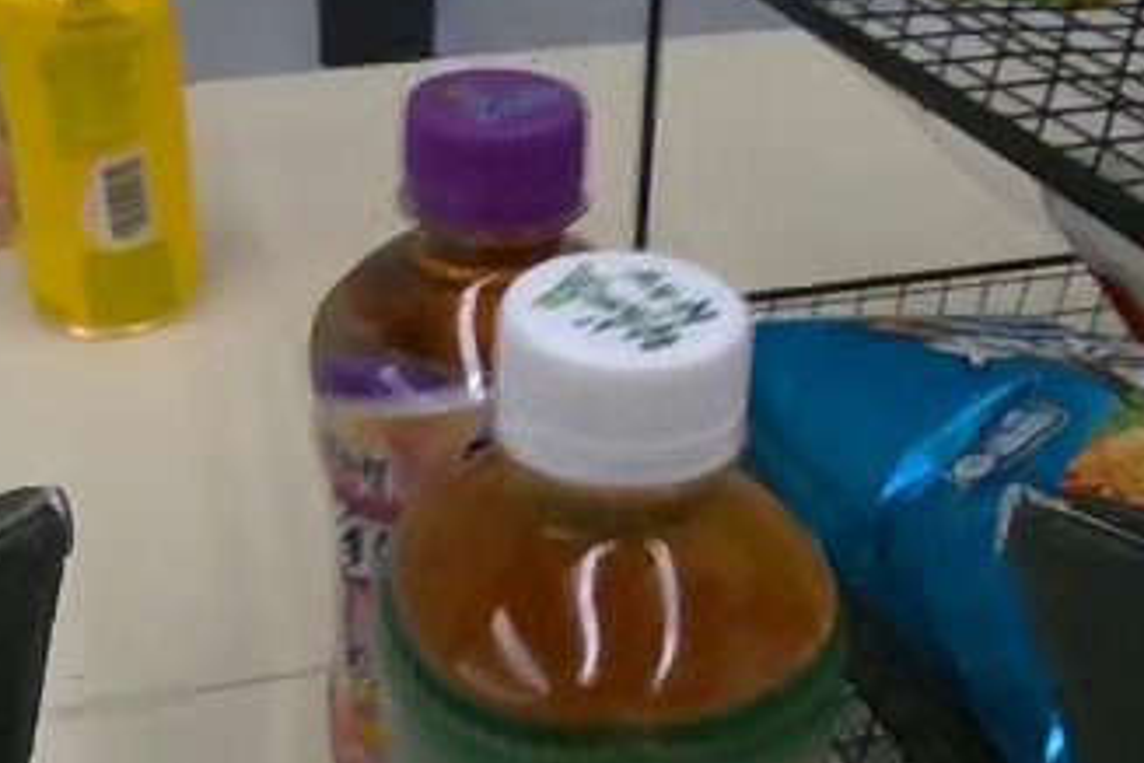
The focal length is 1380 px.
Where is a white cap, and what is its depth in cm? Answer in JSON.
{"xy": [624, 348], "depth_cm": 15.6}
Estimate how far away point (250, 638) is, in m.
0.337
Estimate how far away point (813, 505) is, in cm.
28.9
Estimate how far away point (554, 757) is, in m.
0.165
